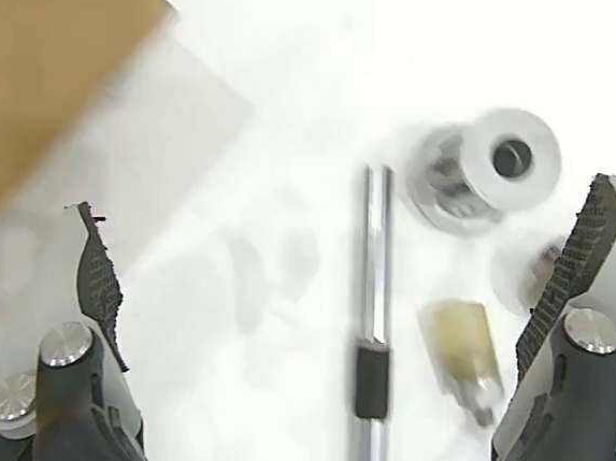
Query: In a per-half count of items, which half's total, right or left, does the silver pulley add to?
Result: right
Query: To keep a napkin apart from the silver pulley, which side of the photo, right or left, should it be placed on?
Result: left
